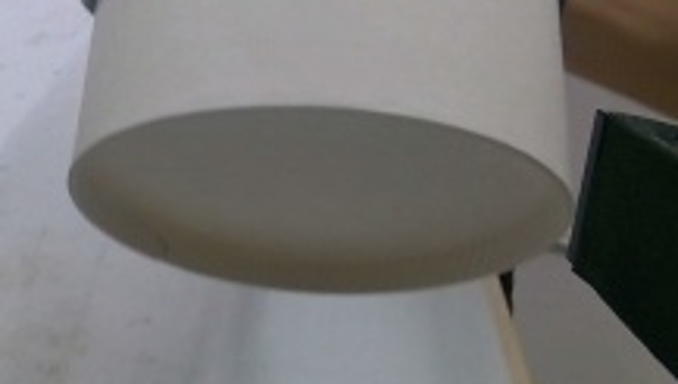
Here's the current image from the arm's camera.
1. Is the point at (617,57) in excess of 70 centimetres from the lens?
No.
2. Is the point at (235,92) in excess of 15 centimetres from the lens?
No.
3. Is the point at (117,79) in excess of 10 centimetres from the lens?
No.
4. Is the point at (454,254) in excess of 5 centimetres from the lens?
Yes.
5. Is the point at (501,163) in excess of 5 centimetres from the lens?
Yes.
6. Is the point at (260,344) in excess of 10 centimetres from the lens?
Yes.
